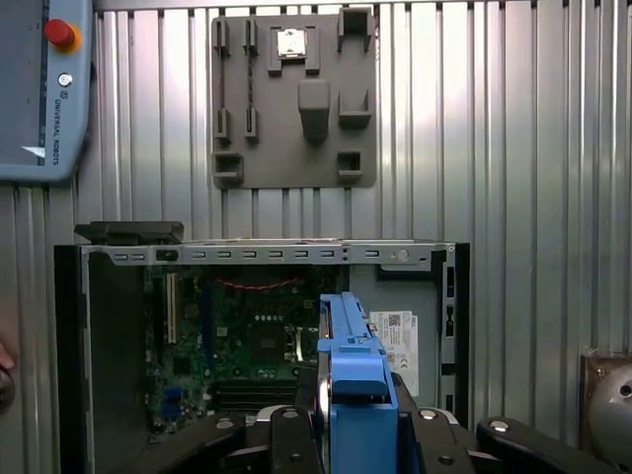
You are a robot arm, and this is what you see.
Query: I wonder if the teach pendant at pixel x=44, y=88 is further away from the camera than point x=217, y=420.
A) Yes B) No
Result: A) Yes
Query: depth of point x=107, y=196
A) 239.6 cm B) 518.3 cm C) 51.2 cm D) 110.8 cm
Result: C) 51.2 cm
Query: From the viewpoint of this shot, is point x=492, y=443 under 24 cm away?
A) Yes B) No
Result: A) Yes
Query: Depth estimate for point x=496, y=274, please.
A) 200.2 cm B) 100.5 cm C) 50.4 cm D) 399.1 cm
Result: C) 50.4 cm
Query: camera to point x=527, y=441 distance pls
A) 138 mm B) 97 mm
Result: B) 97 mm
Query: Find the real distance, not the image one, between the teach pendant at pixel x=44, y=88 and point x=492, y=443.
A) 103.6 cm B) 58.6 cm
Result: B) 58.6 cm
